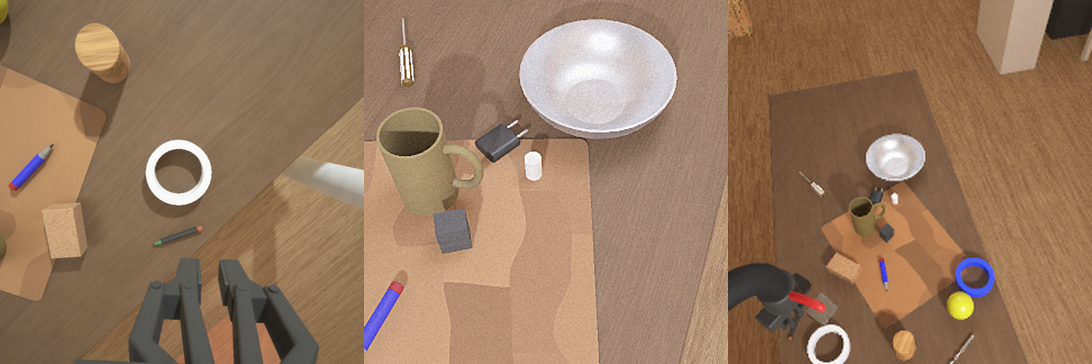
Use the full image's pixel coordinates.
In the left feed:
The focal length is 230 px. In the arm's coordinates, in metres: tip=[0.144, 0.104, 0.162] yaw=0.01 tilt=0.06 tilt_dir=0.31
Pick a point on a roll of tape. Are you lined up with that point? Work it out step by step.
Roll of tape: at (186, 195)
Spot straight below the gripper: (186, 180)
Error right in the image ≈ 0.000 m
Error up in the image ≈ -0.020 m
Image right, in the arm's axes = (cos(yaw), sin(yaw)) = (cos(0.01), sin(0.01)) = (1.000, 0.010)
Image up, in the arm's axes = (-sin(yaw), cos(yaw)) = (-0.010, 1.000)
Move = error right × image right + error up × image up = 0.000 × (1.000, 0.010) + (-0.020) × (-0.010, 1.000) = (0.000, -0.020) m
Target = tip + move = (0.144, 0.104) + (0.000, -0.020) = (0.144, 0.084) m
Length of the move = √(0.000² + (-0.020)²) = 0.02000 m
Lined up (within 0.02 m)? 0.02000 ≥ 0.02, so no
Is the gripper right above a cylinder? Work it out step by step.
Cylinder: at (102, 52)
Spot straight below the gripper: (186, 180)
Error right in the image ≈ -0.106 m
Error up in the image ≈ 0.167 m
Image right, in the arm's axes = (cos(yaw), sin(yaw)) = (cos(0.01), sin(0.01)) = (1.000, 0.010)
Image up, in the arm's axes = (-sin(yaw), cos(yaw)) = (-0.010, 1.000)
Move = error right × image right + error up × image up = -0.106 × (1.000, 0.010) + 0.167 × (-0.010, 1.000) = (-0.108, 0.166) m
Target = tip + move = (0.144, 0.104) + (-0.108, 0.166) = (0.036, 0.270) m
Length of the move = √((-0.108)² + 0.166²) = 0.198 m
Lined up (within 0.02 m)? 0.198 ≥ 0.02, so no
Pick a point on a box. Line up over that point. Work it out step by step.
Box: at (65, 230)
Spot straight below the gripper: (186, 180)
Error right in the image ≈ -0.187 m
Error up in the image ≈ -0.073 m
Image right, in the arm's axes = (cos(yaw), sin(yaw)) = (cos(0.01), sin(0.01)) = (1.000, 0.010)
Image up, in the arm's axes = (-sin(yaw), cos(yaw)) = (-0.010, 1.000)
Move = error right × image right + error up × image up = -0.187 × (1.000, 0.010) + (-0.073) × (-0.010, 1.000) = (-0.186, -0.075) m
Target = tip + move = (0.144, 0.104) + (-0.186, -0.075) = (-0.042, 0.029) m
Length of the move = √((-0.186)² + (-0.075)²) = 0.201 m
Lined up to begin with (within 0.02 m)? 0.201 ≥ 0.02, so no
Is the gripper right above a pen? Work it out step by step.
Pen: at (179, 235)
Spot straight below the gripper: (186, 180)
Error right in the image ≈ -0.010 m
Error up in the image ≈ -0.093 m
Image right, in the arm's axes = (cos(yaw), sin(yaw)) = (cos(0.01), sin(0.01)) = (1.000, 0.010)
Image up, in the arm's axes = (-sin(yaw), cos(yaw)) = (-0.010, 1.000)
Move = error right × image right + error up × image up = -0.010 × (1.000, 0.010) + (-0.093) × (-0.010, 1.000) = (-0.009, -0.093) m
Target = tip + move = (0.144, 0.104) + (-0.009, -0.093) = (0.135, 0.011) m
Length of the move = √((-0.009)² + (-0.093)²) = 0.093 m
Lined up (within 0.02 m)? 0.093 ≥ 0.02, so no
